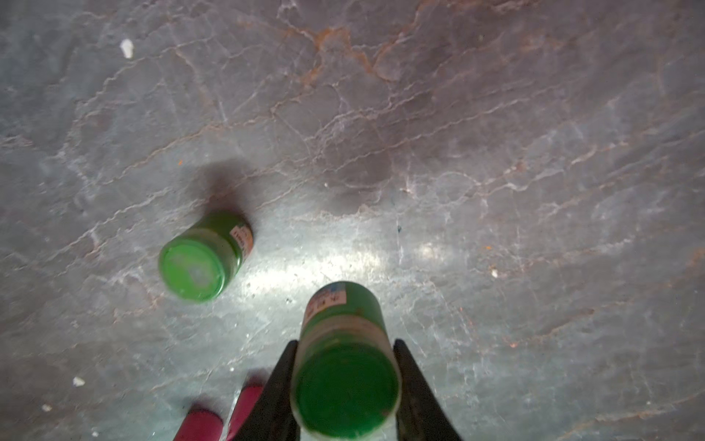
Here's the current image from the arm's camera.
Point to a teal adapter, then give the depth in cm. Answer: No teal adapter in view, so I can't say.
